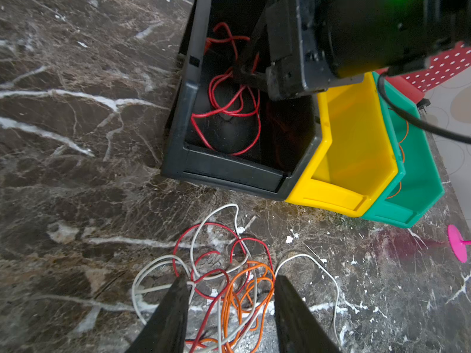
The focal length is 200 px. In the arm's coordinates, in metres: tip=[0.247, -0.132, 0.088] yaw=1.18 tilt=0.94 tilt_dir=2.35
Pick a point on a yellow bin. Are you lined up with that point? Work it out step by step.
Yellow bin: at (350, 171)
Where the gripper would land if it went straight down: (184, 276)
Gap right in the picture: about 0.203 m
Gap up in the picture: about 0.111 m
Picture right, in the arm's axes = (cos(yaw), sin(yaw)) = (cos(1.18), sin(1.18)) = (0.381, 0.925)
Picture up, in the arm's axes = (-sin(yaw), cos(yaw)) = (-0.925, 0.381)
Move = gap right * picture right + gap up * picture up = 0.203 * (0.381, 0.925) + 0.111 * (-0.925, 0.381) = (-0.025, 0.230) m
Target = tip + move = (0.247, -0.132) + (-0.025, 0.230) = (0.222, 0.098) m
Distance to move = sqrt((-0.025)^2 + 0.230^2) = 0.231 m
Lined up (within 0.02 m)? 0.231 >= 0.02, so no
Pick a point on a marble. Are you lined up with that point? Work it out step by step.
Marble: at (66, 210)
Where the gripper would land if it went straight down: (184, 276)
Gap right in the picture: about -0.086 m
Gap up in the picture: about 0.041 m
Picture right, in the arm's axes = (cos(yaw), sin(yaw)) = (cos(1.18), sin(1.18)) = (0.381, 0.925)
Picture up, in the arm's axes = (-sin(yaw), cos(yaw)) = (-0.925, 0.381)
Move = gap right * picture right + gap up * picture up = -0.086 * (0.381, 0.925) + 0.041 * (-0.925, 0.381) = (-0.071, -0.064) m
Target = tip + move = (0.247, -0.132) + (-0.071, -0.064) = (0.176, -0.196) m
Distance to move = sqrt((-0.071)^2 + (-0.064)^2) = 0.096 m
Lined up (within 0.02 m)? 0.096 >= 0.02, so no
